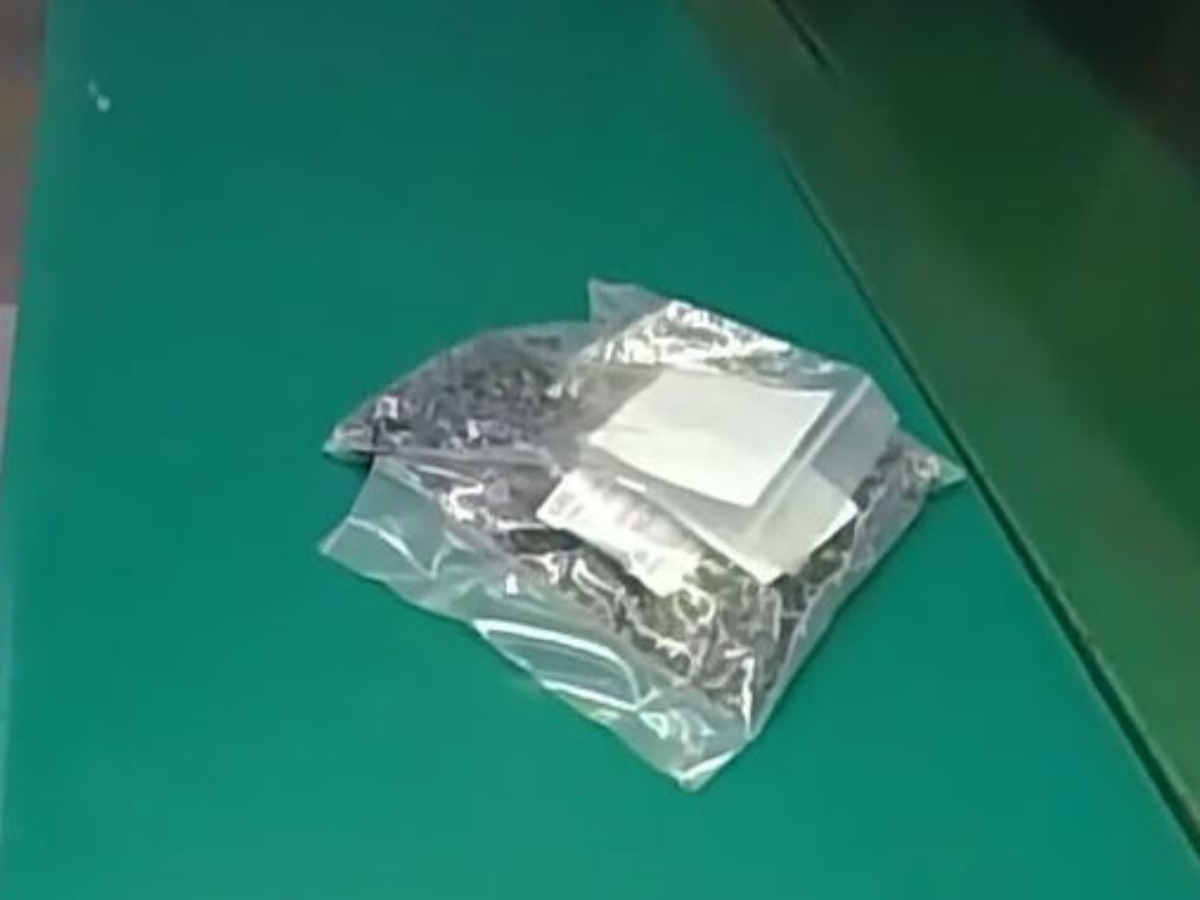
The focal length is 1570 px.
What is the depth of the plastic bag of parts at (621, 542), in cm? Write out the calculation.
Edges: (367, 396), (799, 671)
Actual size ~ 14.9 cm
Apparent size = sqrt((799 - 367)**2 + (671 - 396)**2) = 512 px
Distance from the camera = focal length * actual size / apparent size = 1570 * 14.9 / 512 = 45.7 cm
